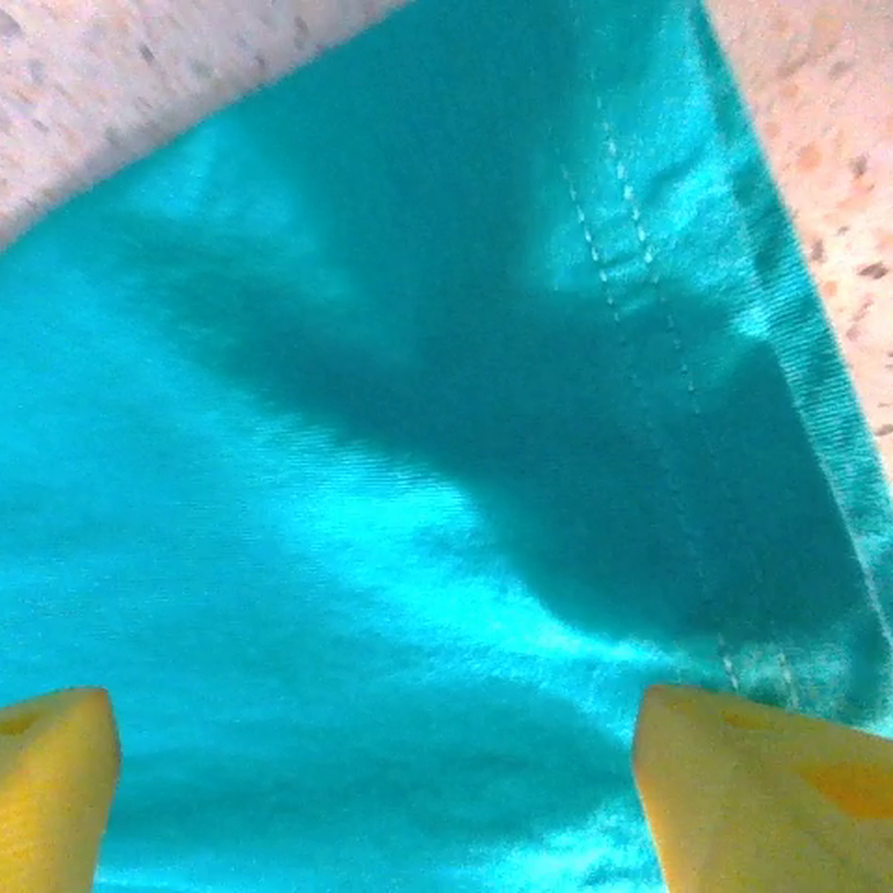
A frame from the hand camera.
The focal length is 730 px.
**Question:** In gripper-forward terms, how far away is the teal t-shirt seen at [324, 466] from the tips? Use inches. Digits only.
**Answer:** 1.7

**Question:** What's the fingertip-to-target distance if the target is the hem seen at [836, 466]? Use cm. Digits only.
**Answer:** 7.0

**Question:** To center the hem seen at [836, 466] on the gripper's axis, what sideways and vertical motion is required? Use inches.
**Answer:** 2.4 right; 1.1 up

